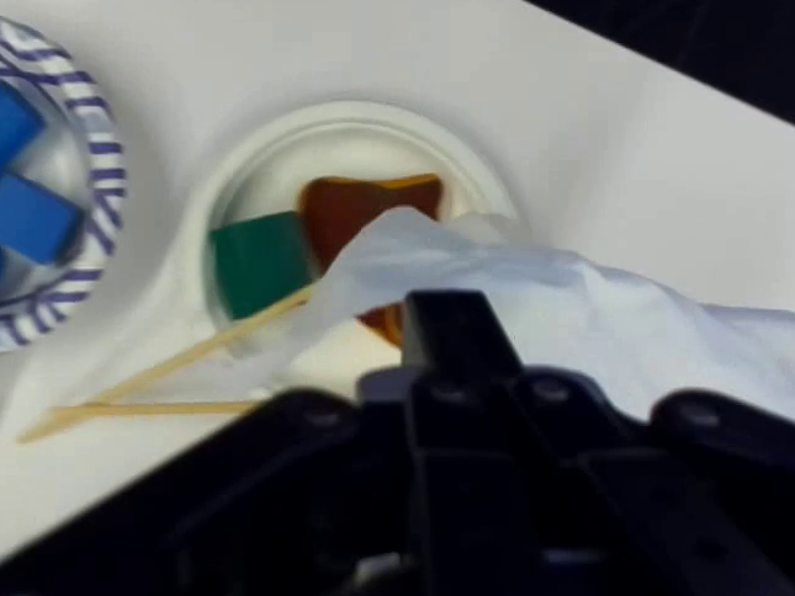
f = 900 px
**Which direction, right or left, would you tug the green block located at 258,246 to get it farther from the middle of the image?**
left

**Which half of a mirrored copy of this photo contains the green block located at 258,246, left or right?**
right

